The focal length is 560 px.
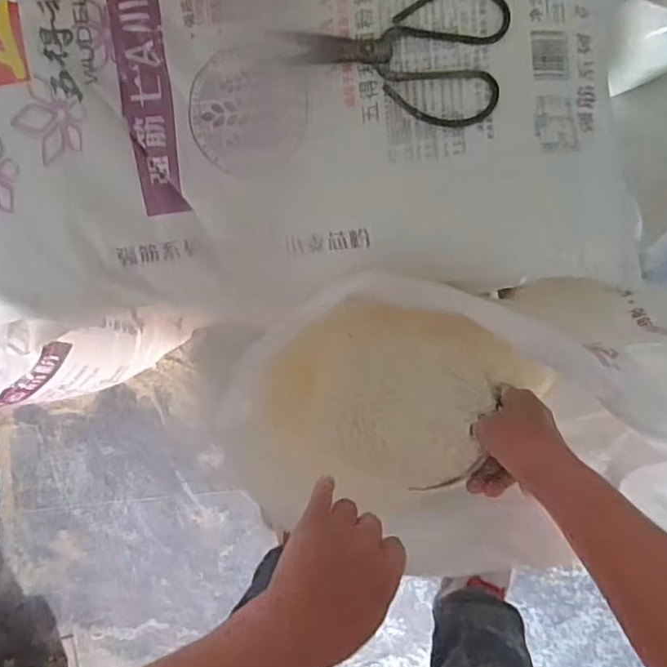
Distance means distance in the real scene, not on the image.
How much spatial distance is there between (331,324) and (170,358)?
75.3 centimetres

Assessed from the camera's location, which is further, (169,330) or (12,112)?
(169,330)

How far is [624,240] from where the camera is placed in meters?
0.516

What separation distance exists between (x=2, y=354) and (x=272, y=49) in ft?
1.807

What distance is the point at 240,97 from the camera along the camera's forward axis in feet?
1.644

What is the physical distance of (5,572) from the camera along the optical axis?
3.902 feet

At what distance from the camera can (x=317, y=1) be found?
471 millimetres

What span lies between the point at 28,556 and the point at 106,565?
181 mm

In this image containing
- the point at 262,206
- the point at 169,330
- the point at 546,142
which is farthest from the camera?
the point at 169,330

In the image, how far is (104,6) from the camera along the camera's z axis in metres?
0.480

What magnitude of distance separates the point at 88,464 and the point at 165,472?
0.171 meters

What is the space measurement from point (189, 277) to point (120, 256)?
6.7cm

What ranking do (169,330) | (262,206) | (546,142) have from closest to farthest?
(546,142) → (262,206) → (169,330)

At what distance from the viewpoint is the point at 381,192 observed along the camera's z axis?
1.592 feet

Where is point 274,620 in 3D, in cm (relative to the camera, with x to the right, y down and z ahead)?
(-3.8, 17.9, 35.7)

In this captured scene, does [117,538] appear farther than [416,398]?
Yes

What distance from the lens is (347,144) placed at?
1.588ft

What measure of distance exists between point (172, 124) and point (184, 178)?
0.165 ft

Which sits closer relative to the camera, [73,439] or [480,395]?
[480,395]

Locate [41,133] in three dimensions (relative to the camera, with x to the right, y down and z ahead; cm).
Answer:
(-26.5, -18.2, 48.4)

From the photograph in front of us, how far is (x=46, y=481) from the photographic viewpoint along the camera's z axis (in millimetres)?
1184

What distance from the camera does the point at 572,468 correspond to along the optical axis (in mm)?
453

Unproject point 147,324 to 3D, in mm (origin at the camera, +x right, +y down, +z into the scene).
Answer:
(-363, -19, 1068)
